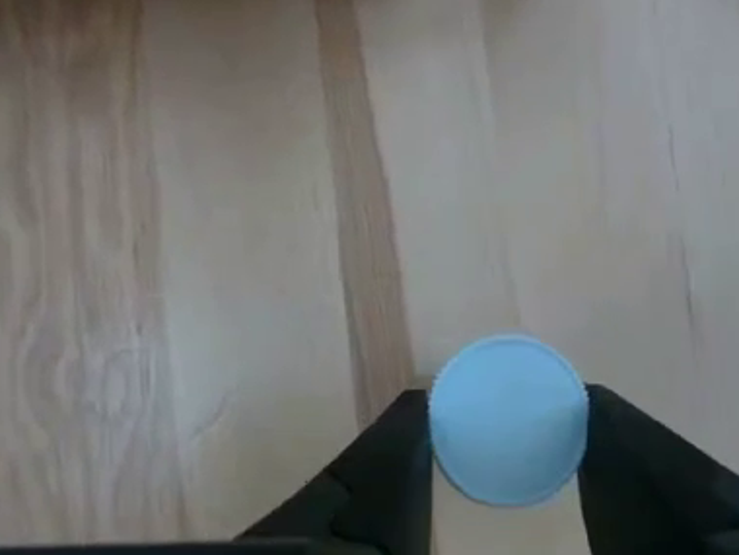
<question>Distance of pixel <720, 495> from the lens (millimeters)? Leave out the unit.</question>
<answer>63</answer>
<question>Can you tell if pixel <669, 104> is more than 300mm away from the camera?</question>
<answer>No.</answer>
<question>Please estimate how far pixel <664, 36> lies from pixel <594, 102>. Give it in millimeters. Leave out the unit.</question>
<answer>29</answer>
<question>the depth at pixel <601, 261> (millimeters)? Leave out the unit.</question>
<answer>158</answer>
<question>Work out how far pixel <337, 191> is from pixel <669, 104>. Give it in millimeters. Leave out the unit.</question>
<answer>92</answer>
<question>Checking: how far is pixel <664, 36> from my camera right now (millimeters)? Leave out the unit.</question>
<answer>167</answer>
